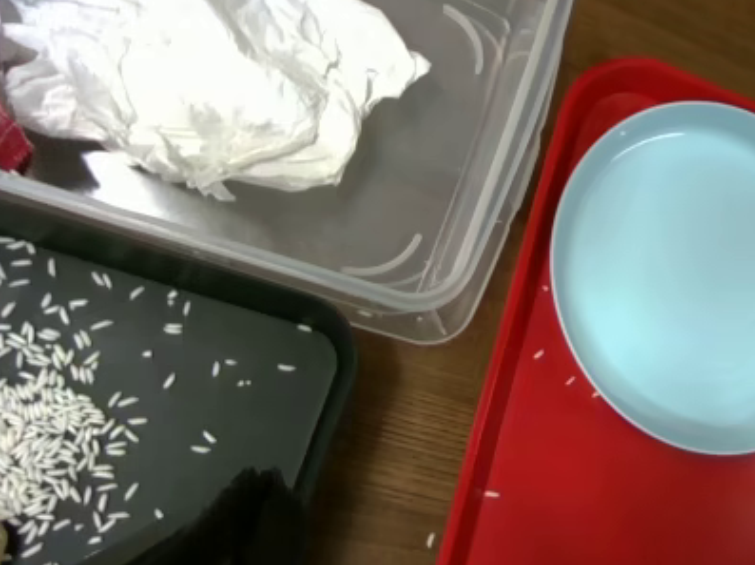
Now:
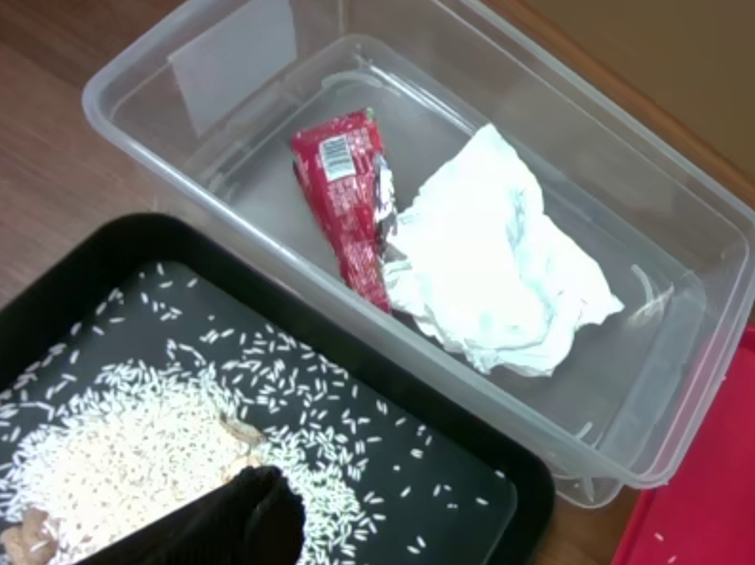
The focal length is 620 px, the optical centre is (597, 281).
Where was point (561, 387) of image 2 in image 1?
[367, 195]
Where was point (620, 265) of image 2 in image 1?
[427, 9]
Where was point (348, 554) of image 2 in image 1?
[104, 477]
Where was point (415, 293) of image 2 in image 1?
[79, 107]
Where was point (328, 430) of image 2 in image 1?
[23, 329]
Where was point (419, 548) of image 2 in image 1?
[208, 445]
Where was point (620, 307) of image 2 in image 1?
[427, 67]
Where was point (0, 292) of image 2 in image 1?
out of view
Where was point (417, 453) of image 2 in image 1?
[174, 329]
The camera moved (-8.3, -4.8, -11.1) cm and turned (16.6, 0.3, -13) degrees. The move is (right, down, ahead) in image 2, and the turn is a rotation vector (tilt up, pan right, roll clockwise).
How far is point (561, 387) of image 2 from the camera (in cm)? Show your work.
Match in image 1: (367, 195)
Lens distortion: small
Without the rotation = (367, 195) rotated by (-16.6, -0.3, 13) degrees = (370, 324)
Shift in x = 370 − 561 = -191 px
Pixels from centre = 370 − 597 = -227 px
Depth = (focal length × move right − pixels from centre × move ahead) ÷ shift = (620 × (-8.3) − (-227) × (-11.1)) ÷ (-191) = (-5146 − 2519.7) ÷ (-191) = -7665.7 ÷ (-191) = 40.1 cm
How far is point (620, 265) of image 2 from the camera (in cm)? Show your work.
Match in image 1: (427, 9)
Lens distortion: small
Without the rotation = (427, 9) rotated by (-16.6, -0.3, 13) degrees = (479, 174)
Shift in x = 479 − 620 = -141 px
Pixels from centre = 479 − 597 = -118 px
Depth = (focal length × move right − pixels from centre × move ahead) ÷ shift = (620 × (-8.3) − (-118) × (-11.1)) ÷ (-141) = (-5146 − 1309.8) ÷ (-141) = -6455.8 ÷ (-141) = 45.8 cm
